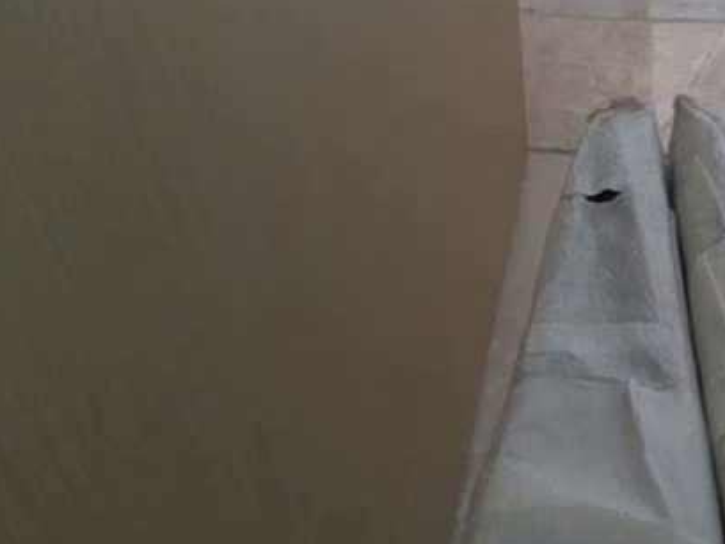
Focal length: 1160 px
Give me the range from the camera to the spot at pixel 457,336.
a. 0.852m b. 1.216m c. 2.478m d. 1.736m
a. 0.852m
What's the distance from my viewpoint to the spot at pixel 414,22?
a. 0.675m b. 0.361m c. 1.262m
a. 0.675m
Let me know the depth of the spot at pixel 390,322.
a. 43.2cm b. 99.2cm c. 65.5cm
c. 65.5cm
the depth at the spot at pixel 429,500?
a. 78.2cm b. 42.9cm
a. 78.2cm
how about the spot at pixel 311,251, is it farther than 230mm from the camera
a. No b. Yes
b. Yes
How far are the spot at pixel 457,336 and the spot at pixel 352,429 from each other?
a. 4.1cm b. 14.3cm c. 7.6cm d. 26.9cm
d. 26.9cm
